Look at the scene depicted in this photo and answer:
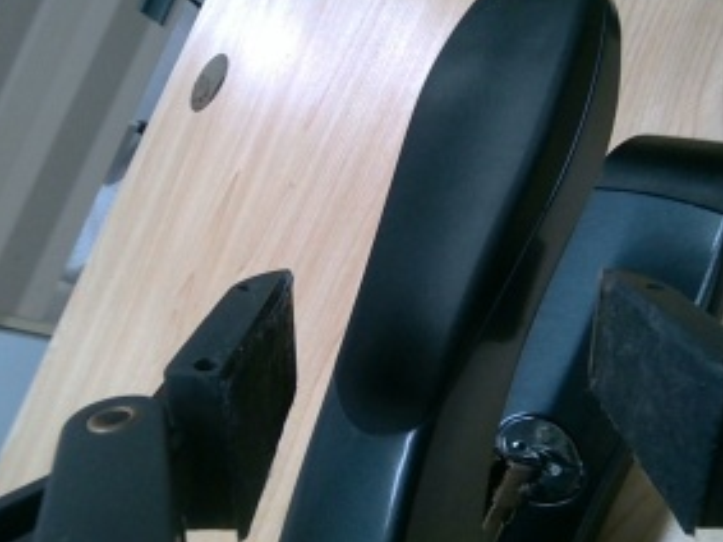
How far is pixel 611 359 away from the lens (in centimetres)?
9.4

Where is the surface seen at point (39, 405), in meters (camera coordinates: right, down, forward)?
(-0.264, 0.110, 0.463)

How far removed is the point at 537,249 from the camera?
0.320 ft

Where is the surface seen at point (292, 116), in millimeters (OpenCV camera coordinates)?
(-41, -93, 335)

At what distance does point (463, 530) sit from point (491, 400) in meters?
0.025

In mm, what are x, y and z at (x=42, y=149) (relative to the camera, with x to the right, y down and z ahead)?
(-712, -271, 1265)

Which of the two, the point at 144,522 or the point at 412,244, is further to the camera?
the point at 412,244

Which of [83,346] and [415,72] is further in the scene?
[83,346]

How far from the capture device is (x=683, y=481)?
7.3cm

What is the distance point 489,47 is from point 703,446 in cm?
7.5

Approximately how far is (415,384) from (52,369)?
0.460 metres

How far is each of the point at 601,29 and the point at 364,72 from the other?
8.63 inches

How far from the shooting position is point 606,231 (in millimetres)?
163

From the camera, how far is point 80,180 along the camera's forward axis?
1.342m

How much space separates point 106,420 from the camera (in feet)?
0.227

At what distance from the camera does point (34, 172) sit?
1268 mm

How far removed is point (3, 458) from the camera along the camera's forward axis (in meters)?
0.482

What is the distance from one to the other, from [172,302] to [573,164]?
0.315 m

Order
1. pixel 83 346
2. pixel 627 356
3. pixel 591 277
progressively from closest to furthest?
pixel 627 356 < pixel 591 277 < pixel 83 346

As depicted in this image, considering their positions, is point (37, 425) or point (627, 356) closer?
point (627, 356)

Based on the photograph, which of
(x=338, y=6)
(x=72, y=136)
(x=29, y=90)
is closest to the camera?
(x=338, y=6)

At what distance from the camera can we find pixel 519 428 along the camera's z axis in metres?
0.162
